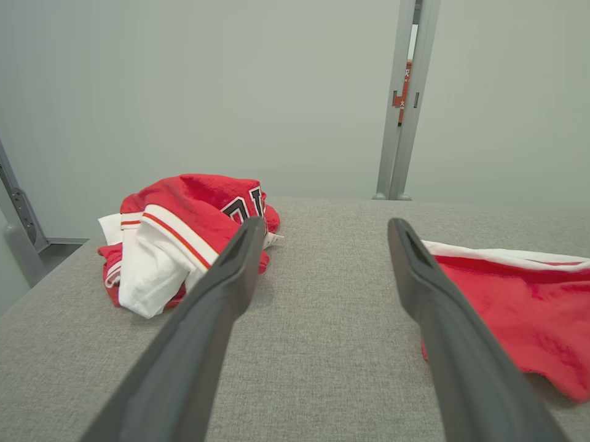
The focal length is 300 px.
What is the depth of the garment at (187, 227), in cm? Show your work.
Real span ≈ 16.1 cm
Edges: (104, 281), (258, 183)
Apparent span = √((258 - 104)² + (281 - 183)²) = 183 px
Distance from the camera = focal length × real span / apparent span = 300 × 16.1 / 183 = 26.4 cm
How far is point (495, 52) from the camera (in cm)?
64.9
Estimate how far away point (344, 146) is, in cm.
74.7
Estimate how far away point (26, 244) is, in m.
0.63
